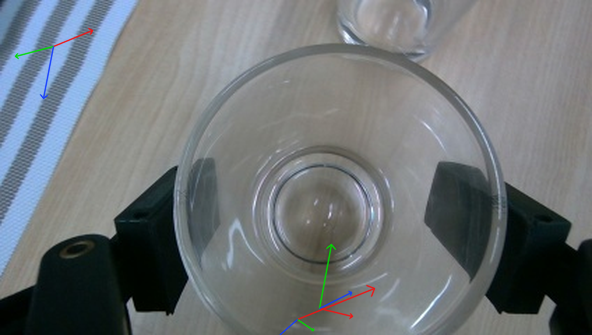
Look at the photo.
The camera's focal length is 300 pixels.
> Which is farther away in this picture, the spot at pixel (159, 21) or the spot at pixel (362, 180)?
The spot at pixel (159, 21).
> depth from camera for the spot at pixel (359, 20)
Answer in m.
Roughly 0.18 metres.
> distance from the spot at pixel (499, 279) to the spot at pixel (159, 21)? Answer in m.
Roughly 0.21 metres.
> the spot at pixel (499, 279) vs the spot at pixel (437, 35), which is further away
The spot at pixel (437, 35).
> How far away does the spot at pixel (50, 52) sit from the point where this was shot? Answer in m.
Roughly 0.19 metres.
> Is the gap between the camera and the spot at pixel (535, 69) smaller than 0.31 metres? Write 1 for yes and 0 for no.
1
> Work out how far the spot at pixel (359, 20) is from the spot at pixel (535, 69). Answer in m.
Roughly 0.10 metres.
